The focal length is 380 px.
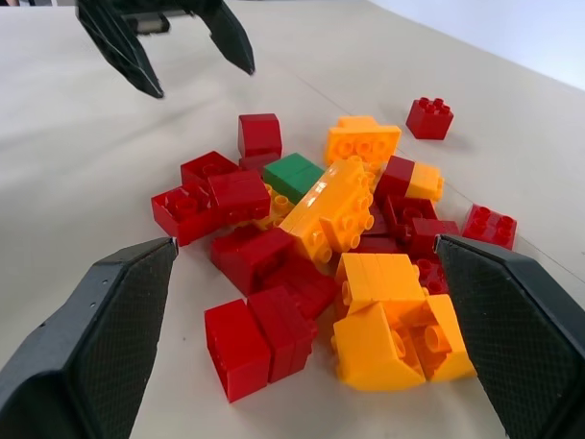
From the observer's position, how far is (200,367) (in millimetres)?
184

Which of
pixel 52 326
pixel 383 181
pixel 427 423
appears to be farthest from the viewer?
pixel 383 181

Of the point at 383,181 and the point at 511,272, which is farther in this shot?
the point at 383,181

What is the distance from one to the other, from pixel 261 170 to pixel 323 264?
0.311 feet

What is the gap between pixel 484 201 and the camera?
31.3cm

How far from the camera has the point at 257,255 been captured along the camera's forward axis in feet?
0.647

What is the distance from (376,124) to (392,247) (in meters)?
0.128

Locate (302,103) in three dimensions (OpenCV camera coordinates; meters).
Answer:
(0.010, -0.125, 0.407)

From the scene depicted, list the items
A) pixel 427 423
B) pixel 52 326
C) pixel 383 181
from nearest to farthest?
1. pixel 52 326
2. pixel 427 423
3. pixel 383 181

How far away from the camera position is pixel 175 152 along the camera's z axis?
1.025ft

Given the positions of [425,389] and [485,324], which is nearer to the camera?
[485,324]

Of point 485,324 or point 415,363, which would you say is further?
point 415,363

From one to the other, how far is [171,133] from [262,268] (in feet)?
0.622

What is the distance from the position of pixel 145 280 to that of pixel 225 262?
13.2cm

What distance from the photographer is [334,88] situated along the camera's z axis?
0.448m

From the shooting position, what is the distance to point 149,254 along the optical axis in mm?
85

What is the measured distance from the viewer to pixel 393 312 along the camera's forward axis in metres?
0.187

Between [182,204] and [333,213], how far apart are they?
0.093 meters

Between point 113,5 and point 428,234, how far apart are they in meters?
0.238

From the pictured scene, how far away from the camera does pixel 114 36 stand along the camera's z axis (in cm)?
22.4

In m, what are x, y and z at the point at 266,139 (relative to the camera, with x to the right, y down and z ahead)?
(-0.020, -0.062, 0.296)

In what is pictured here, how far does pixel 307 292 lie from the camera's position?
0.197 metres

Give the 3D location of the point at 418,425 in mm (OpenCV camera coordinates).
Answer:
(58, 94, 173)
